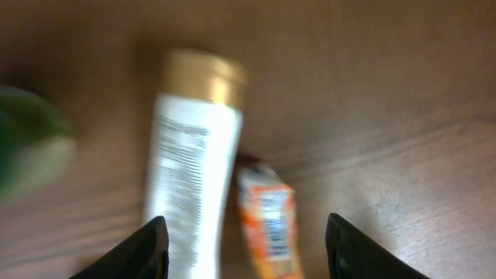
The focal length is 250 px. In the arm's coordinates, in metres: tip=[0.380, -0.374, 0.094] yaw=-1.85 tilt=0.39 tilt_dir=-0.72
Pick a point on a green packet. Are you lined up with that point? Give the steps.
Green packet: pixel (36, 136)
Spot straight below the gripper: (224, 169)
Offset right in the picture ~ -0.110 m
Offset up in the picture ~ 0.030 m
Picture right, in the arm's axes = (cos(yaw), sin(yaw)) = (cos(-1.85), sin(-1.85)) = (-0.276, -0.961)
Picture up, in the arm's axes = (-sin(yaw), cos(yaw)) = (0.961, -0.276)
Move = offset right * picture right + offset up * picture up = -0.110 * (-0.276, -0.961) + 0.030 * (0.961, -0.276) = (0.059, 0.097) m
New position = tip + move = (0.380, -0.374) + (0.059, 0.097) = (0.439, -0.277) m
Distance to move = sqrt(0.059**2 + 0.097**2) = 0.114 m
Lined up (within 0.02 m)? 0.114 >= 0.02, so no
